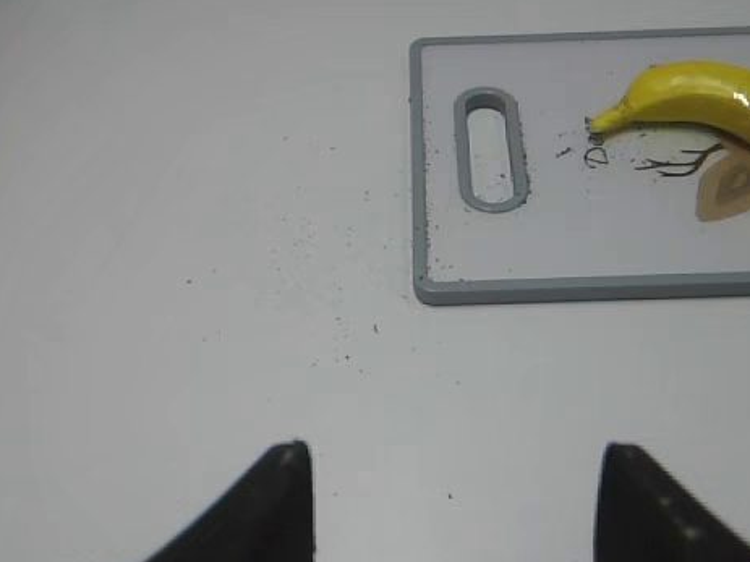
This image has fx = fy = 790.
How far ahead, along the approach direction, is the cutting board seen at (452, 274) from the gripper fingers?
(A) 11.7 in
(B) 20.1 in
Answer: (A) 11.7 in
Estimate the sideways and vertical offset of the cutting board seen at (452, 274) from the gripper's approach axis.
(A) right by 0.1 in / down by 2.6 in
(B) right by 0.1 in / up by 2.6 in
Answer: (A) right by 0.1 in / down by 2.6 in
